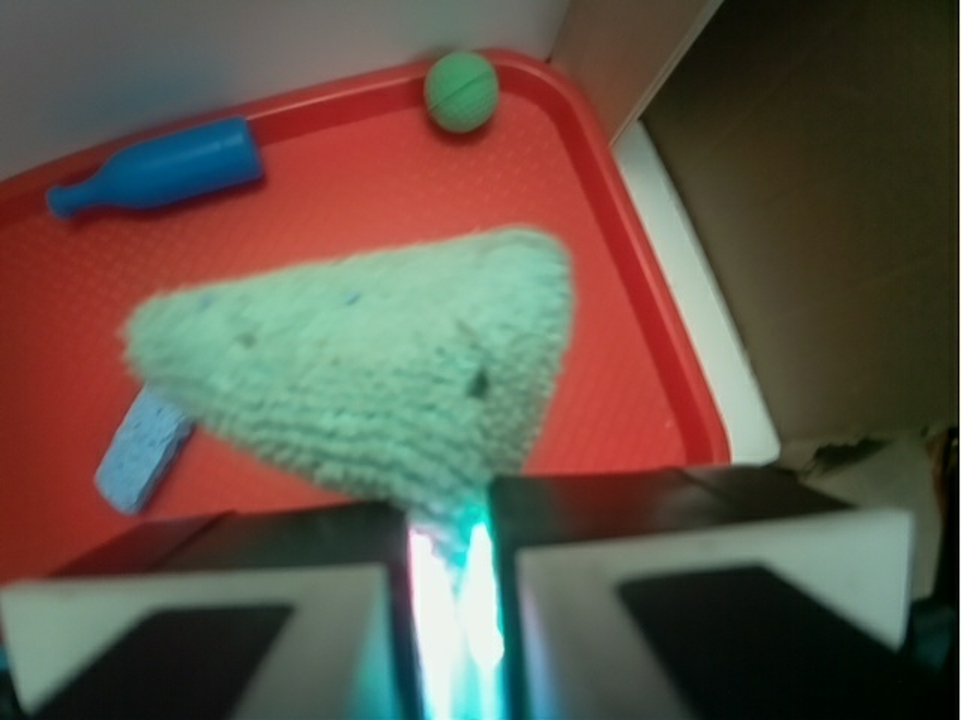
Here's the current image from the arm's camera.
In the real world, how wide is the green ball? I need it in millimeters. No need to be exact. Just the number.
43

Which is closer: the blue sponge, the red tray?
blue sponge

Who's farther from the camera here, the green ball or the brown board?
green ball

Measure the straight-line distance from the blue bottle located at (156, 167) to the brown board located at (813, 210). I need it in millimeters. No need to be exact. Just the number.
341

